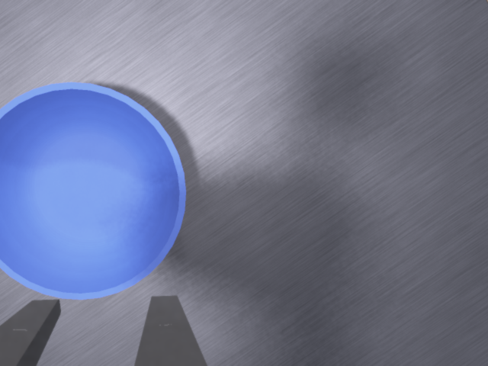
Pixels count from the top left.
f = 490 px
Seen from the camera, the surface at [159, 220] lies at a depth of 24.2 cm.
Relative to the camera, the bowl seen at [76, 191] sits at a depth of 24.7 cm.
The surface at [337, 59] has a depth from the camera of 25.3 cm.
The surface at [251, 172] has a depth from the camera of 25.6 cm.
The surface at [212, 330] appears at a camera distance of 26.5 cm.
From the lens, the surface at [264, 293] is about 26.4 cm away.
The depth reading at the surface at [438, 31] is 25.5 cm.
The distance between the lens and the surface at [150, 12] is 24.4 cm.
